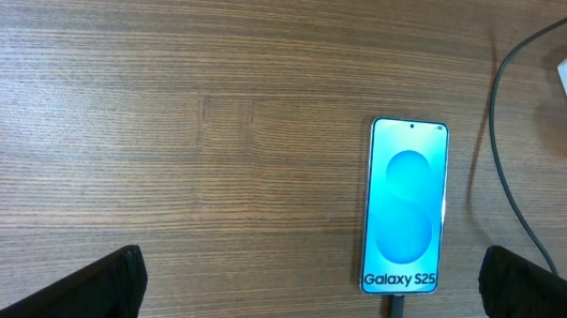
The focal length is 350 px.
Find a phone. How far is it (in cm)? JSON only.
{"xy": [409, 141], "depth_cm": 29.1}
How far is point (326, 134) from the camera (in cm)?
28.5
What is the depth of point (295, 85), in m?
0.28
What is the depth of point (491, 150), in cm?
32.0
